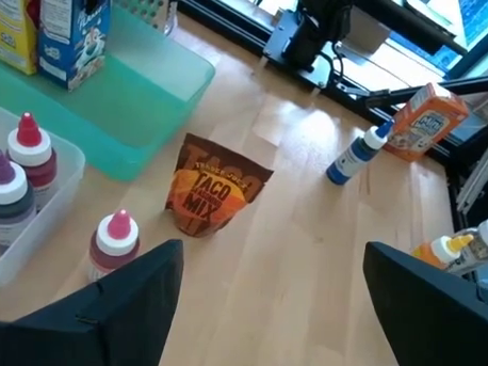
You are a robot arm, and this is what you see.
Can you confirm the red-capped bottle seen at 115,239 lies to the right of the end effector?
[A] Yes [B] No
[B]
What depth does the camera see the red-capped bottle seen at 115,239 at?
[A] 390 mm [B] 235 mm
[B]
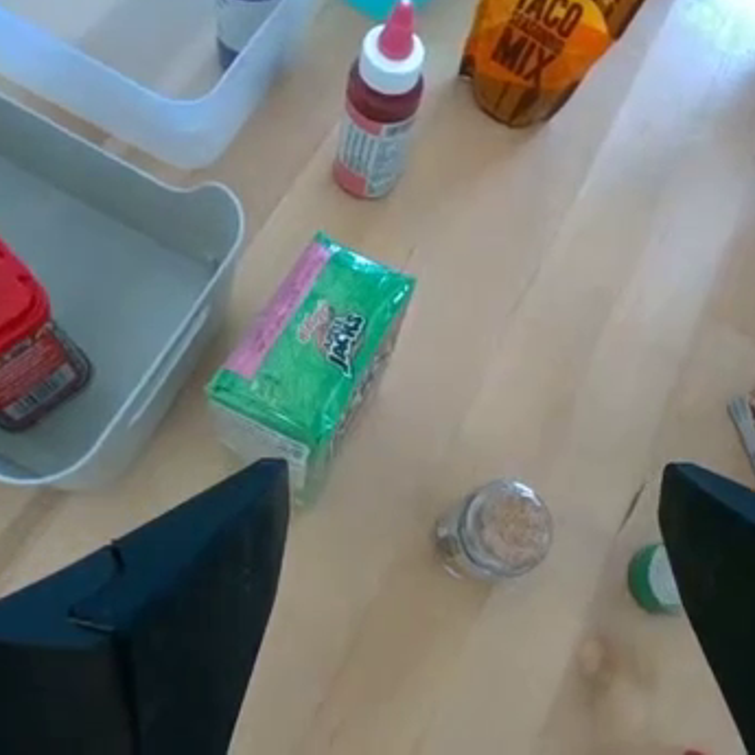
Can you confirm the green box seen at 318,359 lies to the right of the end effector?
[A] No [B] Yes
[A]
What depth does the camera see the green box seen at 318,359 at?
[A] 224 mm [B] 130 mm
[A]
